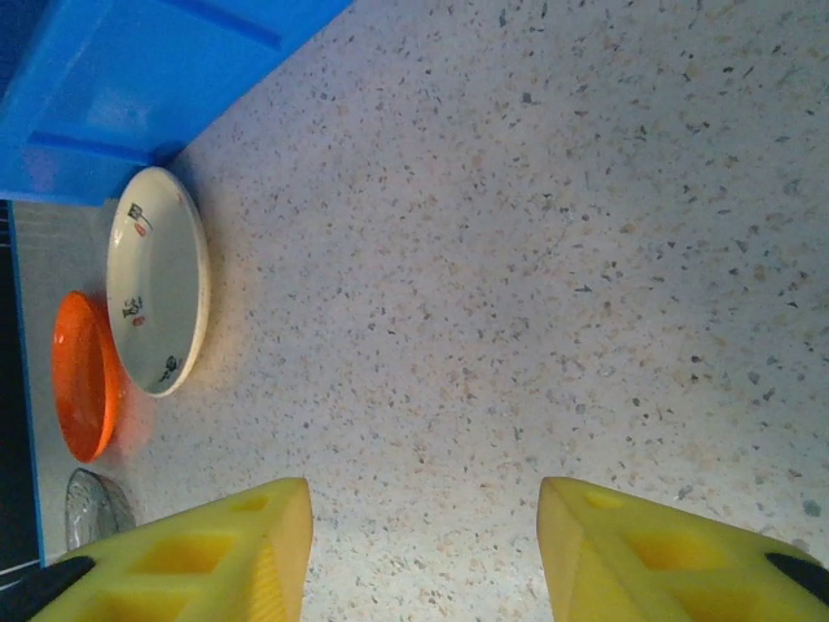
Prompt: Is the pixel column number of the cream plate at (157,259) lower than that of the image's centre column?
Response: Yes

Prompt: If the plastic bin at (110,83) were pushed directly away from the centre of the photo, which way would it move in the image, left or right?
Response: Left

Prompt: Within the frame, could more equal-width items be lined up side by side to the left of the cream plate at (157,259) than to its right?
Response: No

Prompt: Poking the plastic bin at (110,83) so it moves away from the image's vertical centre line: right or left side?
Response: Right

